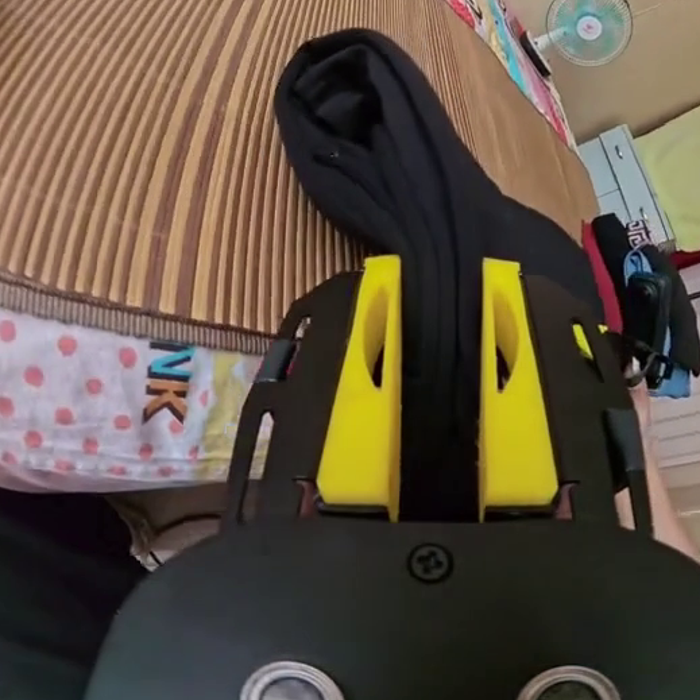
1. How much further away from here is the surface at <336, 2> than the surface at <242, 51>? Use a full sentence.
The extra depth of the surface at <336, 2> over the surface at <242, 51> is 10 cm.
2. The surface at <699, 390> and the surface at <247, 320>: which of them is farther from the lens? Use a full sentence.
Between the surface at <247, 320> and the surface at <699, 390>, the one that lies farther from the camera is the surface at <699, 390>.
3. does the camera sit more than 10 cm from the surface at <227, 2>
Yep
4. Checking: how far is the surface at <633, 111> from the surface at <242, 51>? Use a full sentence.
Measured in 3D, the distance from the surface at <633, 111> to the surface at <242, 51> is 274 cm.
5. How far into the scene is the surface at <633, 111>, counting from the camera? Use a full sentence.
The picture puts the surface at <633, 111> at a depth of 170 cm.
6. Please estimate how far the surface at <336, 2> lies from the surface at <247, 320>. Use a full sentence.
The distance separating the surface at <336, 2> and the surface at <247, 320> is roughly 46 cm.
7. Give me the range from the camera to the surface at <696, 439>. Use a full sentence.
From the viewpoint of this photo, the surface at <696, 439> is 208 cm away.
